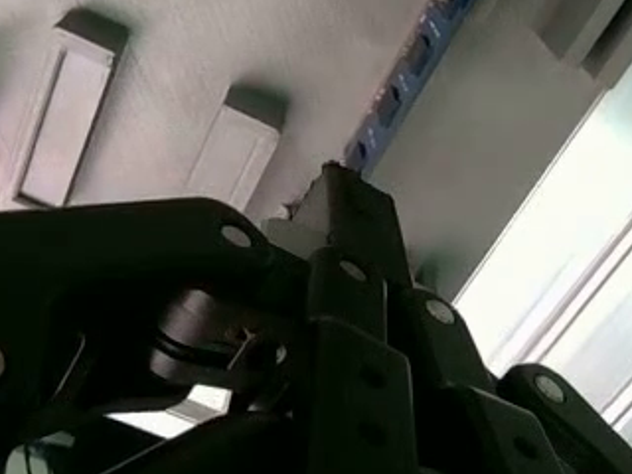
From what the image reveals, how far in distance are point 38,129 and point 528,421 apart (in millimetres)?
160

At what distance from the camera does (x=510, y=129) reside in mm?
221

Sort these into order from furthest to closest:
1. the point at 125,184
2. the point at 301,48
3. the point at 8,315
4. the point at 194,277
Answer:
the point at 125,184 → the point at 301,48 → the point at 194,277 → the point at 8,315

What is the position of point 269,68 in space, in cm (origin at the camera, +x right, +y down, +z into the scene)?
(-1.3, -4.5, 21.3)

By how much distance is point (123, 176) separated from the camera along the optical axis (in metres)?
0.229

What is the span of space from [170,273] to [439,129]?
13.3 centimetres

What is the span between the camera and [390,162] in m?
0.226

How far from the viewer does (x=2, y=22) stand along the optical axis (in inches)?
8.18

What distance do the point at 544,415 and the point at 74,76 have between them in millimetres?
148

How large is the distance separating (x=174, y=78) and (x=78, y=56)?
0.026 meters

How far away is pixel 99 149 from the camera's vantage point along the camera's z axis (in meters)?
0.225

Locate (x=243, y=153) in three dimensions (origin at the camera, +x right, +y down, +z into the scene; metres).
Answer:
(-0.020, -0.023, 0.214)

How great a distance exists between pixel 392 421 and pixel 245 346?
31 millimetres

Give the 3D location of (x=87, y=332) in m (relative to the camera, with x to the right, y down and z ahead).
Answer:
(-0.030, 0.012, 0.100)

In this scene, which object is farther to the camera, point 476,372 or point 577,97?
point 577,97

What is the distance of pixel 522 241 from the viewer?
0.243m

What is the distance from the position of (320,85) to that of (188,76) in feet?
0.118

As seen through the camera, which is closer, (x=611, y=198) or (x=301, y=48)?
(x=301, y=48)

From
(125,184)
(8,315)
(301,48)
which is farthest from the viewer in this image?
(125,184)

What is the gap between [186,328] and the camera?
11.0cm

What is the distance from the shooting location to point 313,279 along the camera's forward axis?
119 millimetres

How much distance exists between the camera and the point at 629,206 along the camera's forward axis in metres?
0.237

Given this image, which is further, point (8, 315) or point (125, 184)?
point (125, 184)
